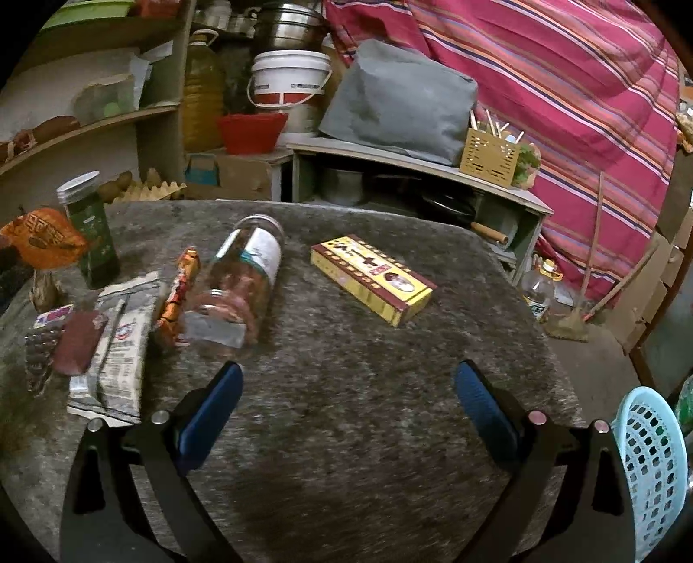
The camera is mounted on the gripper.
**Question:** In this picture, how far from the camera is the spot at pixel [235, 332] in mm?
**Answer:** 169 mm

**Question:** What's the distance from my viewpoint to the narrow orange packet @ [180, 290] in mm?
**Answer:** 189 mm

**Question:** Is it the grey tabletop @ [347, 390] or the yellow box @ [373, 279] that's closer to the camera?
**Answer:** The grey tabletop

